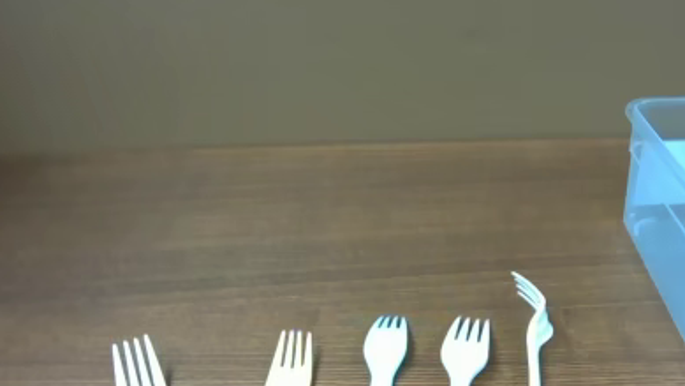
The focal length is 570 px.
Query: Could you check which is nearer to the camera, the spot at pixel (368, 20) or the spot at pixel (610, 222)?
A) the spot at pixel (368, 20)
B) the spot at pixel (610, 222)
Result: B
Query: Which object lies further away from the lens, the spot at pixel (518, 300) or the spot at pixel (513, 7)?
A) the spot at pixel (513, 7)
B) the spot at pixel (518, 300)
Result: A
Query: What's the camera depth reading for the spot at pixel (492, 27)?
A) 56 cm
B) 26 cm
C) 12 cm
D) 5 cm
Result: A
Query: the spot at pixel (331, 305) or the spot at pixel (395, 226) nearer to camera
A) the spot at pixel (331, 305)
B) the spot at pixel (395, 226)
Result: A
